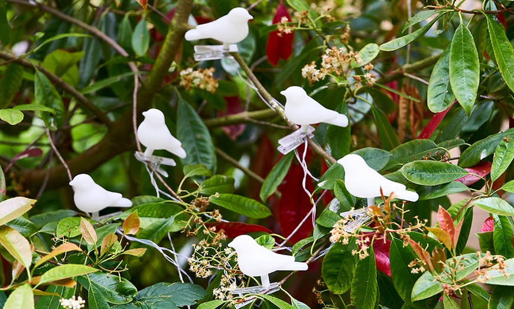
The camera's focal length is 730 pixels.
Of the plastic bird figurine seen at [370, 181] and the red leaf seen at [295, 204], the camera is closer to the plastic bird figurine.
The glossy green leaf seen at [464, 68] sits 717mm from the camera.
A straight line from the red leaf seen at [295, 204] to the glossy green leaf seen at [464, 68] would be 266mm long.
The estimated depth of pixel [506, 232] from the camera is 666mm.
Straight-line distance, the plastic bird figurine seen at [370, 181] to pixel [504, 55]: 199mm.
Pixel [504, 55] has a depth from the camera of 734mm.
